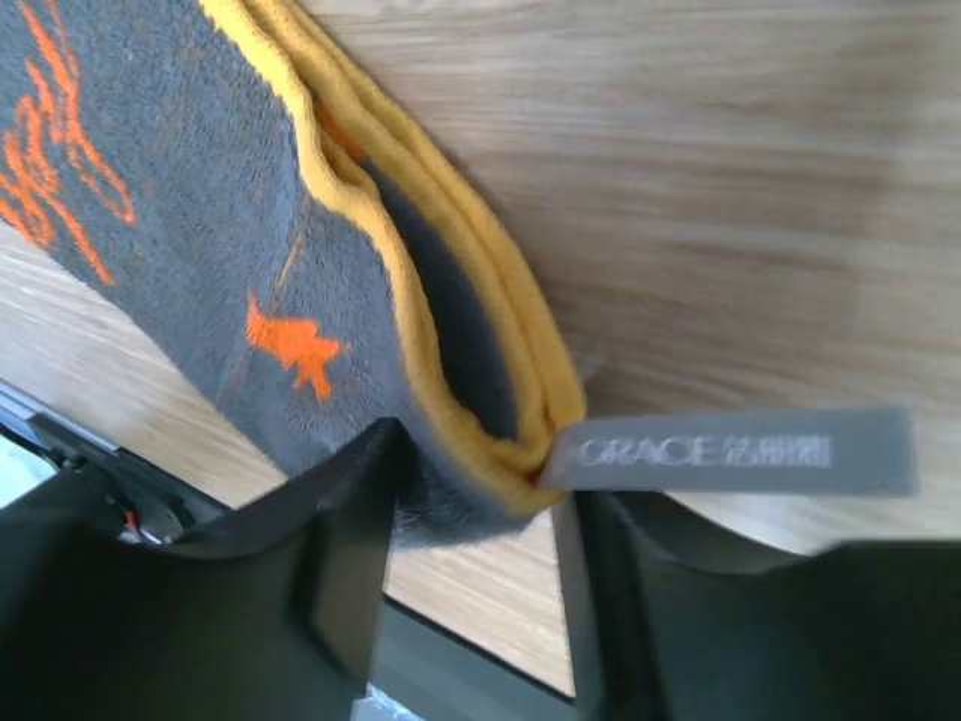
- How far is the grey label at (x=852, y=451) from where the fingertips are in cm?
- Around 9.0 centimeters.
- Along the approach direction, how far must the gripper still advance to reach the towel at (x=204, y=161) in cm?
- Around 5.1 centimeters.
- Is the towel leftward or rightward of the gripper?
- Left.
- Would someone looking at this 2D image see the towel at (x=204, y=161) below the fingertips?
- No.
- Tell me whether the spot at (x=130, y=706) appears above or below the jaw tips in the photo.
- Below.
